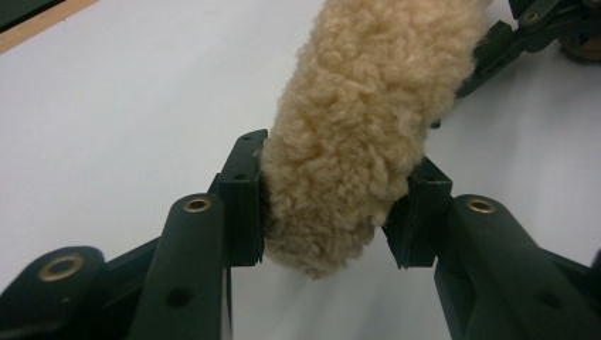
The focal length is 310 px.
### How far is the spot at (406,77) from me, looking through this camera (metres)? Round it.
Maybe 0.07 metres.

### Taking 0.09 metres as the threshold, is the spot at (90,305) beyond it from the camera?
nope

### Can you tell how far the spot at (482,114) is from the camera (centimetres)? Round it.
Roughly 20 centimetres.

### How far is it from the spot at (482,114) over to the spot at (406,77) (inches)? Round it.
I get 6 inches.

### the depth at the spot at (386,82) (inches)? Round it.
About 3 inches from the camera.

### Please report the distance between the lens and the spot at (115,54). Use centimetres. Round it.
Maybe 27 centimetres.

